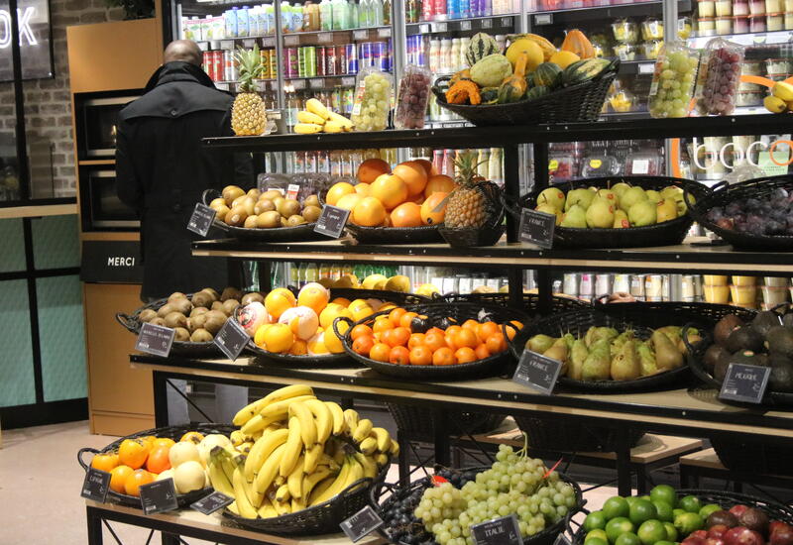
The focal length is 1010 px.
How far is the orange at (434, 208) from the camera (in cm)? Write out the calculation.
Endpoints: (434, 192), (434, 225)
True size ≈ 10.8 cm
Apparent size = 225 - 192 = 33 px
Distance = focal length * true size / apparent size = 1010 * 10.8 / 33 = 330.5 cm
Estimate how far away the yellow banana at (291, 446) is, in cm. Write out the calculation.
Endpoints: (296, 417), (284, 476)
True size ≈ 17.6 cm
Apparent size = sqrt((296 - 284)^2 + (476 - 417)^2) = 60 px
Distance = focal length * true size / apparent size = 1010 * 17.6 / 60 = 296.3 cm
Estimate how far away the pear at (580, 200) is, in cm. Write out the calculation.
Endpoints: (566, 197), (594, 197)
True size ≈ 8.6 cm
Apparent size = 594 - 566 = 28 px
Distance = focal length * true size / apparent size = 1010 * 8.6 / 28 = 310.2 cm
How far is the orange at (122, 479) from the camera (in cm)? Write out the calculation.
Endpoints: (125, 465), (114, 491)
True size ≈ 9.2 cm
Apparent size = sqrt((125 - 114)^2 + (491 - 465)^2) = 28 px
Distance = focal length * true size / apparent size = 1010 * 9.2 / 28 = 331.9 cm
